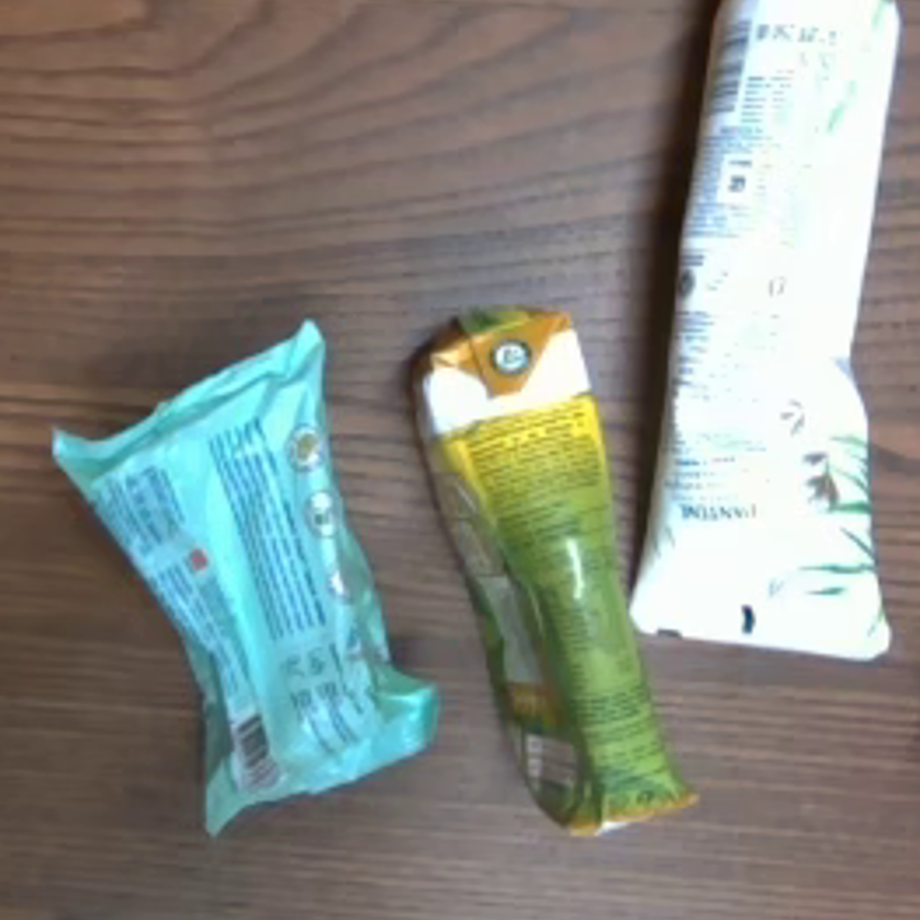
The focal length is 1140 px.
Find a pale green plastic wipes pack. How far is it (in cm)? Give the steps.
Pixel: (211, 484)
Edges: (185, 391), (346, 783)
Apparent span = sqrt((346 - 185)**2 + (783 - 391)**2) = 424 px
Actual span ~ 12.1 cm
Depth = focal length * actual span / apparent span = 1140 * 12.1 / 424 = 32.5 cm
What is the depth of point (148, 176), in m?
0.350
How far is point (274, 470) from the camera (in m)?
0.318
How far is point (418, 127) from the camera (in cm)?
34.8
